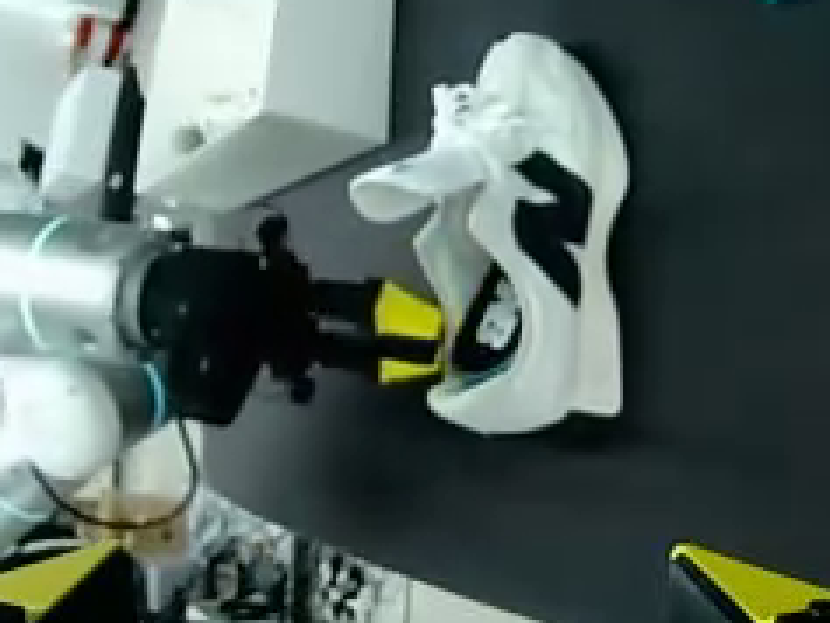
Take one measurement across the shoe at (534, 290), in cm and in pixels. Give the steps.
Actual size ~ 24.4 cm
Edge pixels: (455, 85), (582, 415)
Size in pixels = sqrt((582 - 455)**2 + (415 - 85)**2) = 354 px
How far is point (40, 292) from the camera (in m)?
0.47
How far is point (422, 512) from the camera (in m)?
0.61
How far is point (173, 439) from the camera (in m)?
3.23
